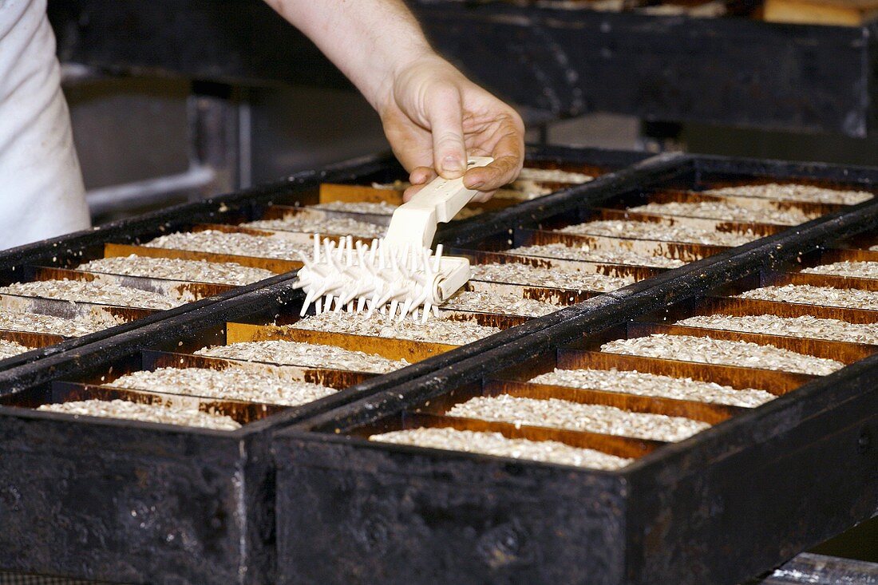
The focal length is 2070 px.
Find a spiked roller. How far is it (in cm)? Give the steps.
Position in the image: (393, 260)
Edges: (302, 313), (492, 160)
Size in the image = sqrt((492 - 302)**2 + (313 - 160)**2) = 244 px
Physical size ~ 19.0 cm
Depth = focal length * physical size / size in the image = 2070 * 19.0 / 244 = 161.2 cm
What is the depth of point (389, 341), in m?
1.55
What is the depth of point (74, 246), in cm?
178.6
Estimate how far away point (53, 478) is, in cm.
135.2
